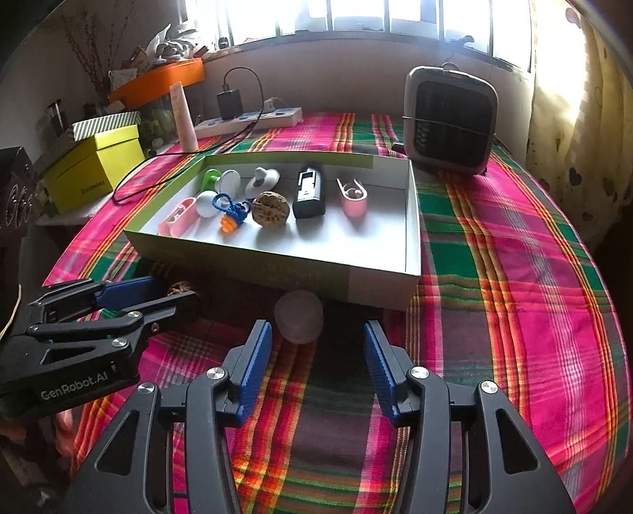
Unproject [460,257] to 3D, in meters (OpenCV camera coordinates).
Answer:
(0.116, -0.006, 0.169)

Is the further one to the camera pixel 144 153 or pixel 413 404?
pixel 144 153

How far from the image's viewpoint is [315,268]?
0.438ft

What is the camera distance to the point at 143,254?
0.621 feet

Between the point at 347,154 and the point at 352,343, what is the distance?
0.585 feet

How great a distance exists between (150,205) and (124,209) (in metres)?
0.147

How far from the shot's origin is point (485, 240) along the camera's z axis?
0.179 metres

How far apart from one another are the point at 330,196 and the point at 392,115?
39.9cm

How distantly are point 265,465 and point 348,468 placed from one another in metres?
0.041

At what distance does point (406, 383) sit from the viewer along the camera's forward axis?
74 millimetres

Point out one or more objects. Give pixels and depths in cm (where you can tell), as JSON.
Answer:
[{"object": "yellow box", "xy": [95, 170]}, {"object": "pale white ball", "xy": [300, 316], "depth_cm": 13.0}, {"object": "grey heater", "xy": [451, 123], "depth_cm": 21.3}]

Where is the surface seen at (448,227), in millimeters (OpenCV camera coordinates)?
(120, -34, 193)

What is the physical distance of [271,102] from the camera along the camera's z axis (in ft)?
1.414

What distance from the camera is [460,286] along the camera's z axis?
5.96 inches

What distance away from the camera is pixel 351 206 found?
0.654 feet

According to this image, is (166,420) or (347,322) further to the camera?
(347,322)

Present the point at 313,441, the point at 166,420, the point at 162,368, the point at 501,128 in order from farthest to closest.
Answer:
the point at 501,128 > the point at 162,368 > the point at 313,441 > the point at 166,420

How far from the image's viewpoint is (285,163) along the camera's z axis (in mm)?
245
